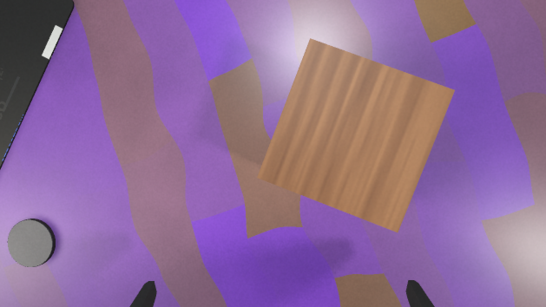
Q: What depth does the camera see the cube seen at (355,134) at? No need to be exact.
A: 94 millimetres
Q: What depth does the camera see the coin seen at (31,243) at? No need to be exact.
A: 141 millimetres
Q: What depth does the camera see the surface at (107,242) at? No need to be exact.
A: 141 millimetres
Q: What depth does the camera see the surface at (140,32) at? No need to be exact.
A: 138 millimetres
